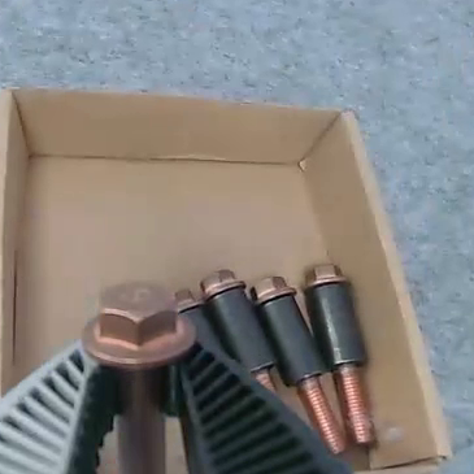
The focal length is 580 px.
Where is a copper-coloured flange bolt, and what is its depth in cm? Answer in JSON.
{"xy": [138, 334], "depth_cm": 10.5}
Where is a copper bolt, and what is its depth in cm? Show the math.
Location: (348, 374)
Opposite edges: (345, 365), (363, 442)
Span in pixels = √((363 − 345)² + (442 − 365)²) = 79 px
Physical span ≈ 2.9 cm
Depth = focal length × physical span ÷ span in pixels = 580 × 2.9 ÷ 79 = 21.3 cm
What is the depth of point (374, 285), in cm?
23.2
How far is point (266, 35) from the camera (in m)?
0.330
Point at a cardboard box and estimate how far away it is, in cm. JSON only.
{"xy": [114, 186], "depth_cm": 25.9}
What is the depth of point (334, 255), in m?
0.259
